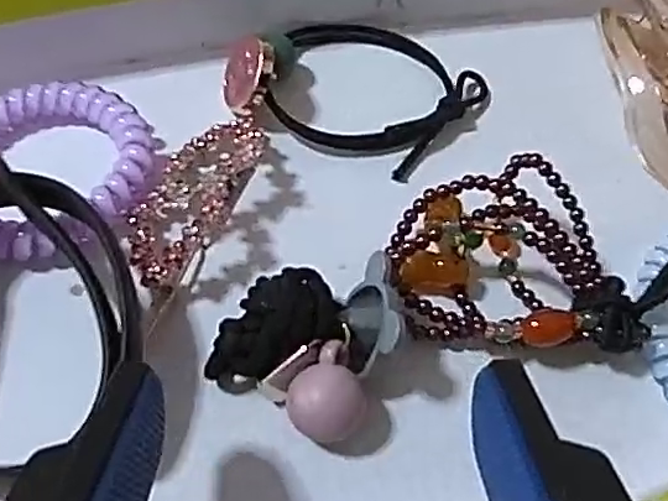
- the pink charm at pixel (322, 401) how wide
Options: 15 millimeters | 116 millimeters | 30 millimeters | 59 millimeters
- 15 millimeters
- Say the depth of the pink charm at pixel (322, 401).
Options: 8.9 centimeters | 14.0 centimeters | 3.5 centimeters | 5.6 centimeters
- 14.0 centimeters
